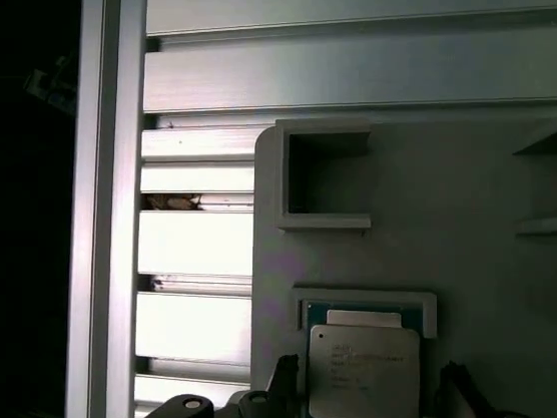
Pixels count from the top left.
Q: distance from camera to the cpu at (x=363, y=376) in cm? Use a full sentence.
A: From where the picture was taken, the cpu at (x=363, y=376) is about 14.8 cm away.
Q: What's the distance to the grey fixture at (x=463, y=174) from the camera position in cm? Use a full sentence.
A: The depth at the grey fixture at (x=463, y=174) is 16.0 cm.
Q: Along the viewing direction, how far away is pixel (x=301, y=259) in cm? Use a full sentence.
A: The picture puts pixel (x=301, y=259) at a depth of 16.8 cm.
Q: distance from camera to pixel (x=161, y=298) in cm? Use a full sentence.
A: Looking through the camera, pixel (x=161, y=298) is about 18.7 cm away.
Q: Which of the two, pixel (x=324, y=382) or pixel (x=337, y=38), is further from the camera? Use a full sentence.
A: Of the two, pixel (x=324, y=382) and pixel (x=337, y=38), the farther is pixel (x=337, y=38).
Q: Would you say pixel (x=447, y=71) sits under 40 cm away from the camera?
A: Yep.
